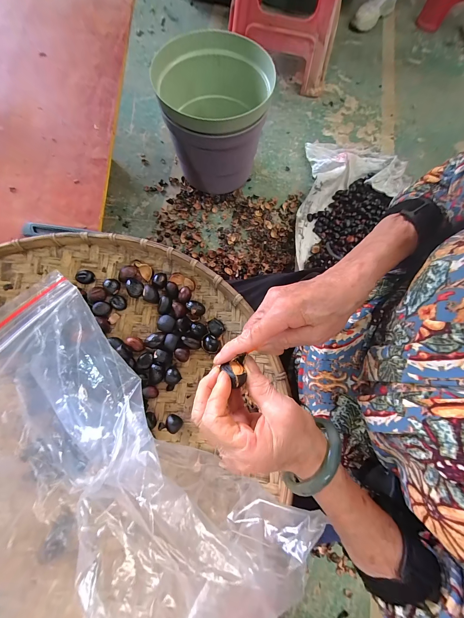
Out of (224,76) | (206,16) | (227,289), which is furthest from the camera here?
(206,16)

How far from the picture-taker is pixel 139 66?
1.00m

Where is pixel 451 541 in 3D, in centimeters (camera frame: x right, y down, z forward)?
(14.0, 14.8, 16.0)

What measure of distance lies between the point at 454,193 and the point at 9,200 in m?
0.61

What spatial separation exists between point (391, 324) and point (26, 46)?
0.77 m

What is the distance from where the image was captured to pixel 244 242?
2.739ft

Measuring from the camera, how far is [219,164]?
2.399 ft

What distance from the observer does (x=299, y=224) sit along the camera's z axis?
0.81 meters

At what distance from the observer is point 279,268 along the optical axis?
0.81 metres

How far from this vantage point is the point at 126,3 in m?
0.52

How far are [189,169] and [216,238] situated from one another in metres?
0.22

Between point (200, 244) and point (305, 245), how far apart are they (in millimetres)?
339

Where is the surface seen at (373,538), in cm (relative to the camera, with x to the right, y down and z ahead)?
(11.5, 18.7, 20.4)

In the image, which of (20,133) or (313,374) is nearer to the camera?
(313,374)

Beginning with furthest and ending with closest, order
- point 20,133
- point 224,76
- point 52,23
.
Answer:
point 224,76 → point 52,23 → point 20,133

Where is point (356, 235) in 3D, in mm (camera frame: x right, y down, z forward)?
(399, -234, 802)

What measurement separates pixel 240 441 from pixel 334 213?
2.833 ft

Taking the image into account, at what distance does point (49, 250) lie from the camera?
35.3 centimetres

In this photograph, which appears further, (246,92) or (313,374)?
(246,92)

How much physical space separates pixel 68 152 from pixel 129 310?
32.4 cm

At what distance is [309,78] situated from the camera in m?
0.95

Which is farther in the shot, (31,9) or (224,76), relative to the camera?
(224,76)

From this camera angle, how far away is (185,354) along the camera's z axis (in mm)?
341
